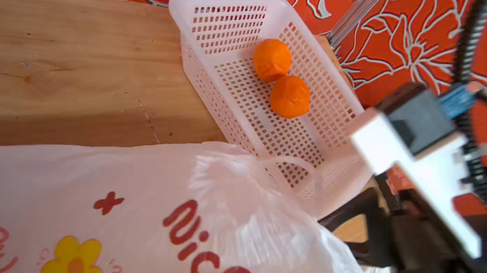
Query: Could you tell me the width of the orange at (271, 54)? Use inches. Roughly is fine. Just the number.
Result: 3
